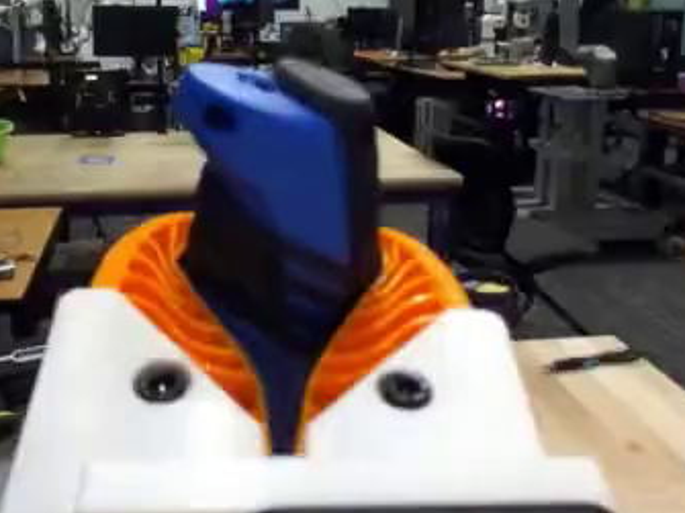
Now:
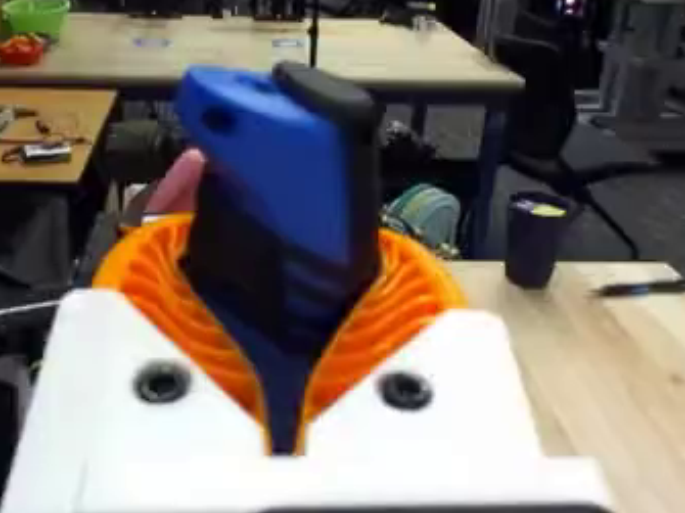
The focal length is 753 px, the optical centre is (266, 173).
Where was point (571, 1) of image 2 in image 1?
[500, 104]
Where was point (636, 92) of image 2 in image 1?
[569, 185]
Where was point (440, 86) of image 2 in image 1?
[385, 185]
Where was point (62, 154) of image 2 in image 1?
[5, 271]
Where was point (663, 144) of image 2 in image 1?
[601, 233]
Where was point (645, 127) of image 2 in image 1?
[581, 218]
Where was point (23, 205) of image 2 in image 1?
out of view
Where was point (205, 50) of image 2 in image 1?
[150, 164]
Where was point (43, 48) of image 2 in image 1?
out of view
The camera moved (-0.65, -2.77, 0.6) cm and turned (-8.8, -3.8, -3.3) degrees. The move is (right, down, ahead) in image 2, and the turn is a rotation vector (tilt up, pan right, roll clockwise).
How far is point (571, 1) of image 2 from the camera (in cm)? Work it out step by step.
Same point in image 1: (500, 104)
Lens distortion: small
Without the rotation = (500, 104) rotated by (8.8, 3.8, 3.3) degrees = (570, -2)
Shift in y = -2 − 1 = -3 px, too small to triangulate
Estimated depth ≈ 411.9 cm
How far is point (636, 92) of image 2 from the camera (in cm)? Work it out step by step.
Same point in image 1: (569, 185)
Lens distortion: small
Without the rotation = (569, 185) rotated by (8.8, 3.8, 3.3) degrees = (634, 87)
Shift in y = 87 − 92 = -5 px, too small to triangulate
Estimated depth ≈ 386.1 cm
